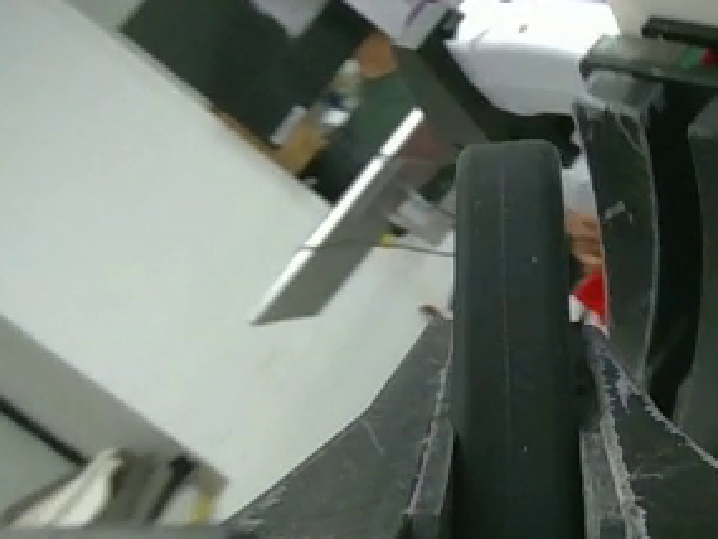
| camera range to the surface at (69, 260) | 2914 mm |
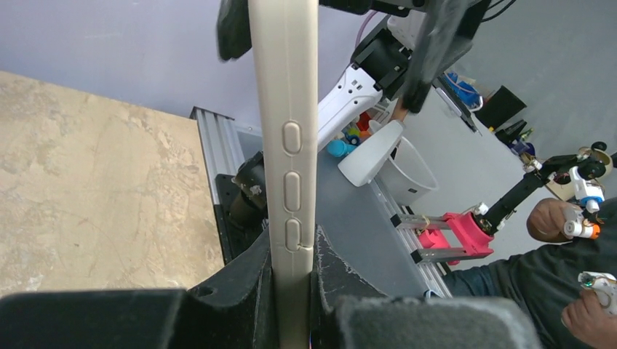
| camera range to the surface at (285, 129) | 64 mm |
